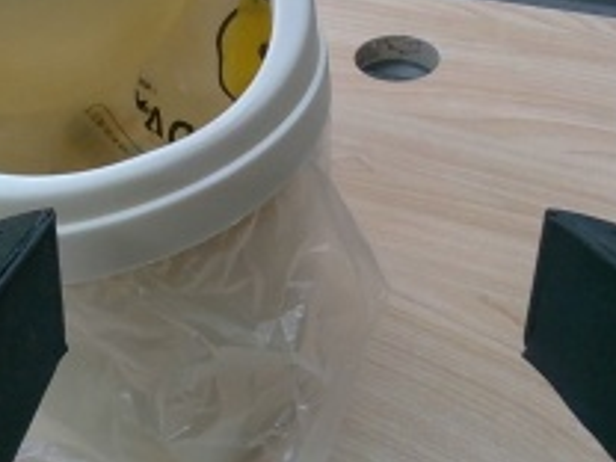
> the depth at pixel (131,146), in centimeters? No need to be exact.
25 centimeters
> what is distance between pixel (131,146) and pixel (111,4)
I need it in centimeters. No need to be exact.
10 centimeters
> Give me the range from the camera to pixel (196,350). I need it in centimeters. No need to be exact.
15 centimeters
